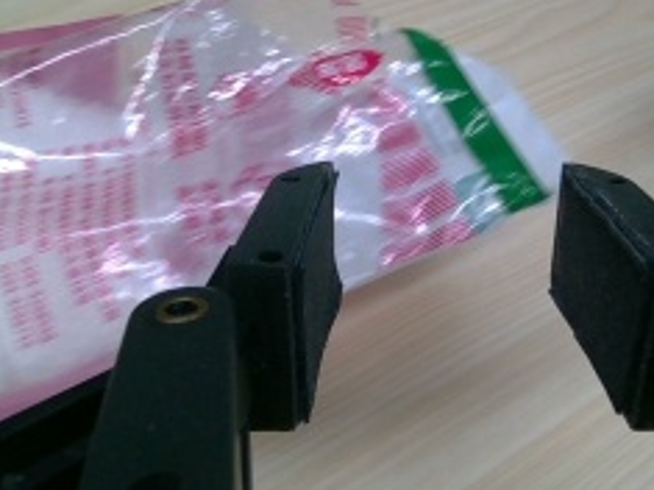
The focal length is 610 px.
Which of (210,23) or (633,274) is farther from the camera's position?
(210,23)

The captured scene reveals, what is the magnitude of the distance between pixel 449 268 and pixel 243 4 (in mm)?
109

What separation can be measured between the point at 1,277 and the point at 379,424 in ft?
0.351

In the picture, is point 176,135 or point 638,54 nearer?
point 176,135

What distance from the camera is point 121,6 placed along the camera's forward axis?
0.915 feet

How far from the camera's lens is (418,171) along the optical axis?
0.540 ft

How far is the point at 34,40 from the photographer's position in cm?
22.4

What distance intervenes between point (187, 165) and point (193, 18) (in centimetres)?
4.9

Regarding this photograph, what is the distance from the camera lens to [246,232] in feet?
0.289

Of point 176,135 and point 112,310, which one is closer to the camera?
point 112,310

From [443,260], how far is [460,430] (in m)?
0.059

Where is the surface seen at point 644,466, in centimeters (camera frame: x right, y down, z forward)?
(9.5, 6.7, 17.4)

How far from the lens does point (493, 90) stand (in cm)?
17.7

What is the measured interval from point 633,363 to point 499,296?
4.95 inches

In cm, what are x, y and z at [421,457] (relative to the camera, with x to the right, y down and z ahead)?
(2.8, 6.1, 17.5)

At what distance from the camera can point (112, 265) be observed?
158 millimetres

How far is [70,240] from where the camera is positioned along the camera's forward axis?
16.0cm

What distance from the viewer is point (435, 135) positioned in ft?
0.561

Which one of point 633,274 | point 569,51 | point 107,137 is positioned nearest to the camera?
point 633,274

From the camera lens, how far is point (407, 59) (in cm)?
18.8

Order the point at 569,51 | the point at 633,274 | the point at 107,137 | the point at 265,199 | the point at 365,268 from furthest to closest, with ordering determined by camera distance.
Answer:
the point at 569,51 > the point at 107,137 > the point at 365,268 > the point at 265,199 > the point at 633,274

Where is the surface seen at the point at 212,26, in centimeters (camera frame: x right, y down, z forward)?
(-3.4, -6.7, 18.7)
